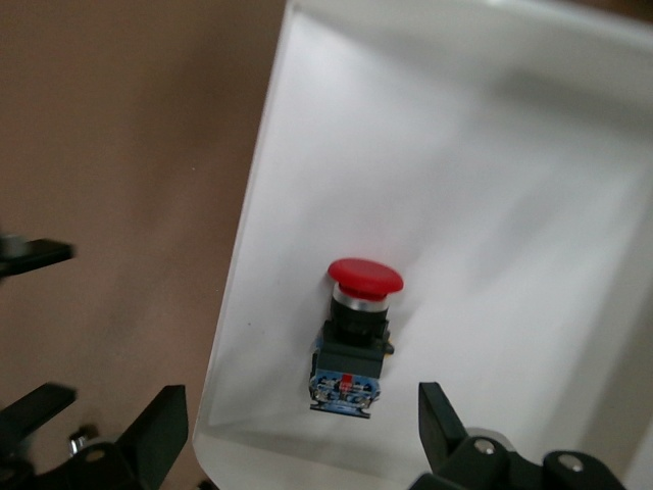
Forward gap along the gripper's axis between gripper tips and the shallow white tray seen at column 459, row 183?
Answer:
Roughly 5.8 centimetres.
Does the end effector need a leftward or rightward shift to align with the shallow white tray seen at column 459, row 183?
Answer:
Right.
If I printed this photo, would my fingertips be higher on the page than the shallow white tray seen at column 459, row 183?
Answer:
No.
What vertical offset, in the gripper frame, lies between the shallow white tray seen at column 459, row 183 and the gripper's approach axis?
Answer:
Up by 8.8 centimetres.
